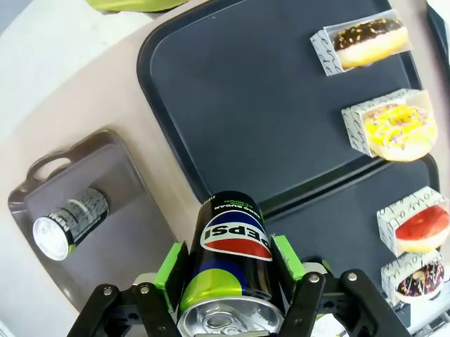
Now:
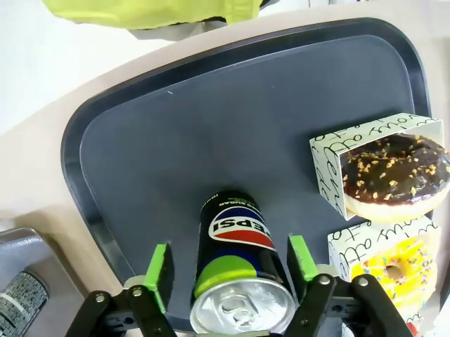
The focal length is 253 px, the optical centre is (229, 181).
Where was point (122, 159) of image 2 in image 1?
[183, 64]
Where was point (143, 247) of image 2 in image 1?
[199, 133]
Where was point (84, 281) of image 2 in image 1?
[146, 182]
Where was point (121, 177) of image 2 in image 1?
[182, 78]
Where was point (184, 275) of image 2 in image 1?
[234, 156]
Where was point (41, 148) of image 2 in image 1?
[115, 70]
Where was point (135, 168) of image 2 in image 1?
[192, 69]
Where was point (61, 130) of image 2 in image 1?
[133, 54]
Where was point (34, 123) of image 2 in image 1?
[109, 53]
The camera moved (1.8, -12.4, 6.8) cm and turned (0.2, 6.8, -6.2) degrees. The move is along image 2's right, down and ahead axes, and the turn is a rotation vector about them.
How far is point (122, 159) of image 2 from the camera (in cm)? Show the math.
Match in image 1: (183, 64)
Lens distortion: too large to triangulate
Depth ≈ 19.7 cm
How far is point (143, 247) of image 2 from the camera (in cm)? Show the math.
Match in image 1: (199, 133)
Lens distortion: too large to triangulate
Depth ≈ 22.5 cm
